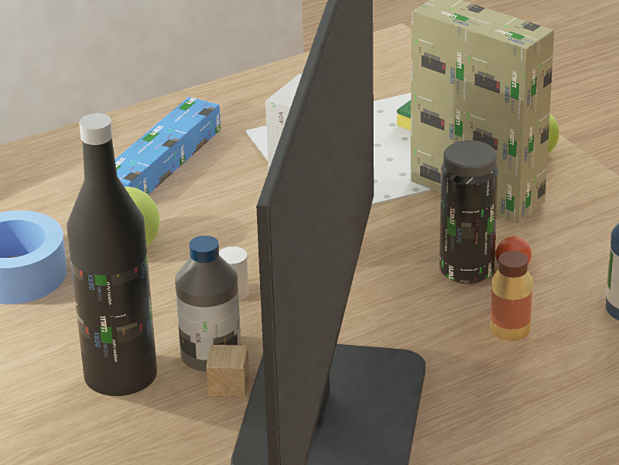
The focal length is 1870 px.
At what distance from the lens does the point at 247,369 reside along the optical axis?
6.256 ft

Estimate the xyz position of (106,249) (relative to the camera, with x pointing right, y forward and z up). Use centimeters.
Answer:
(-19.6, 180.5, -1.7)

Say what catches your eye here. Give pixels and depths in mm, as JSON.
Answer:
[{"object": "block", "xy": [227, 370], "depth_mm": 1879}]

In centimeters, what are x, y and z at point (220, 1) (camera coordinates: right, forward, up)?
(-13.2, 276.5, 34.0)

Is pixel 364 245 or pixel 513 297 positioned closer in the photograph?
pixel 513 297

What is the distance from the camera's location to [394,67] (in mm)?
2468

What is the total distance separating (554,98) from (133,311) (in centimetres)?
203.0

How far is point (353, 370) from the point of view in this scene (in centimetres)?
191.5

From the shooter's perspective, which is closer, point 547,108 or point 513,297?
point 513,297

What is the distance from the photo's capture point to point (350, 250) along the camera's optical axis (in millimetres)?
1885

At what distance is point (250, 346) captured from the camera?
6.461ft

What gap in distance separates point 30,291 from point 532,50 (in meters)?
0.606

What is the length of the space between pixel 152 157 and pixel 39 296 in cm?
25.7

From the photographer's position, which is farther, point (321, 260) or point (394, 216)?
point (394, 216)

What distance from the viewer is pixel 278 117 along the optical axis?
6.589ft

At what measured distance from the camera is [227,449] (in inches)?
72.06

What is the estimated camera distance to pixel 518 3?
409.1 centimetres

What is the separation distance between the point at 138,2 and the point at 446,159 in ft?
2.780
